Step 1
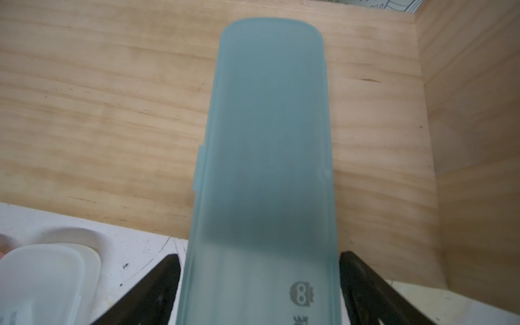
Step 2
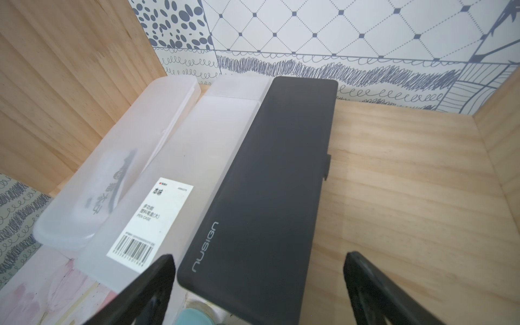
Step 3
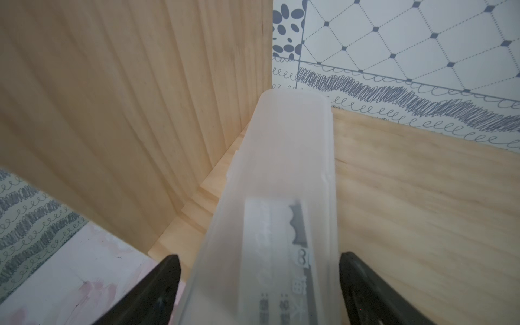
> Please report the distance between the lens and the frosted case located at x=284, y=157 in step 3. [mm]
about 140 mm
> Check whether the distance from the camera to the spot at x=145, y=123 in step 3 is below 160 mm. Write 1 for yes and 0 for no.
1
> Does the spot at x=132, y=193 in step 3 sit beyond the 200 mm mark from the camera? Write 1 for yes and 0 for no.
0
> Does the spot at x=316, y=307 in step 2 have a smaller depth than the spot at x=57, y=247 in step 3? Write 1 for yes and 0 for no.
1
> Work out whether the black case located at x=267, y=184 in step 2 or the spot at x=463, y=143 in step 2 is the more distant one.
the spot at x=463, y=143 in step 2
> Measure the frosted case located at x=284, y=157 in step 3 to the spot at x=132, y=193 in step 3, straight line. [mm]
about 99 mm
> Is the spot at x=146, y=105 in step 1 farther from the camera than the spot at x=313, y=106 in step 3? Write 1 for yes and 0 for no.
0
